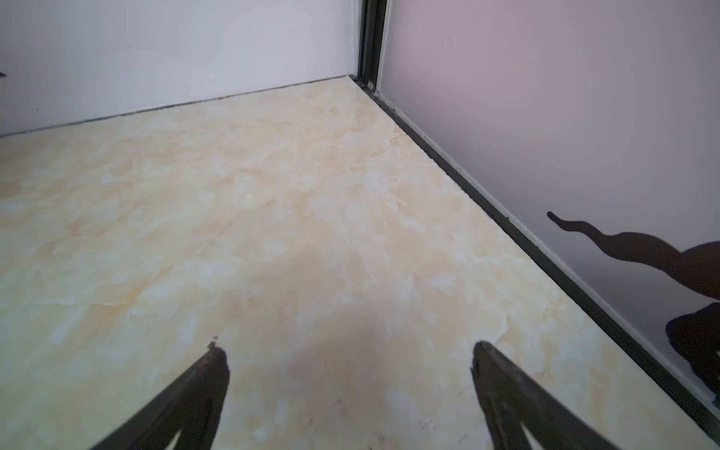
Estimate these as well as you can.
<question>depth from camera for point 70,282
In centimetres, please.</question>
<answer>approx. 19.3 cm</answer>
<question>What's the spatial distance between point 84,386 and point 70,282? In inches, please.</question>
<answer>approx. 3.2 in</answer>
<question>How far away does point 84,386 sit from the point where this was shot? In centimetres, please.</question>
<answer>approx. 15.4 cm</answer>
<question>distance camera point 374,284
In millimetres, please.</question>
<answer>approx. 204 mm</answer>
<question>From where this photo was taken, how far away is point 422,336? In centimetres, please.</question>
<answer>approx. 18.1 cm</answer>
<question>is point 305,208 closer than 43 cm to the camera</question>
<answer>yes</answer>
